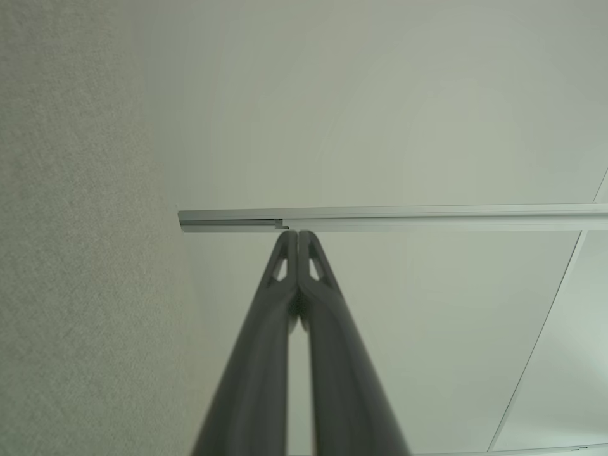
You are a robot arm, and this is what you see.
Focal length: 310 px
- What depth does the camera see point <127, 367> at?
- 27.7 cm
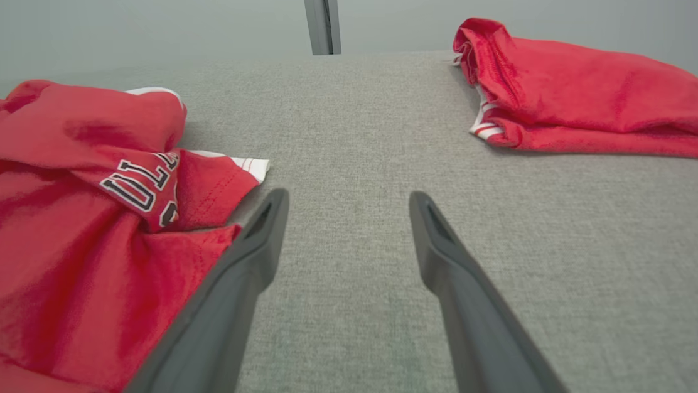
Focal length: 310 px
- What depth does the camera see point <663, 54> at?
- 56.8 cm
